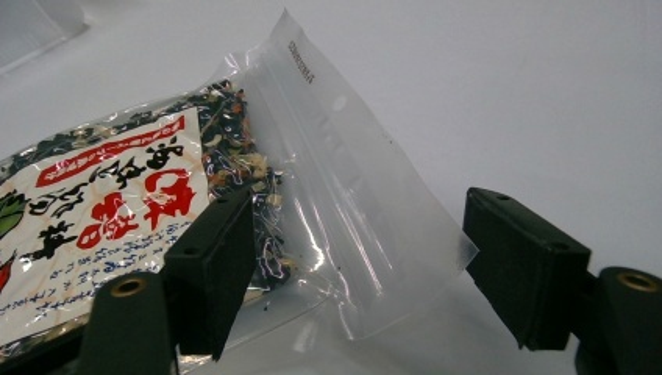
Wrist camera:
Which one is farther, camera-wise: point x=455, y=124 or point x=28, y=135?
Point x=28, y=135
At what distance from the camera does point x=211, y=247 appear?
Roughly 6.7 cm
Compare point x=272, y=317 with point x=44, y=241: which one is closer to the camera?
Point x=272, y=317
Pick the nearer of point x=142, y=25 and point x=419, y=44.
Point x=419, y=44
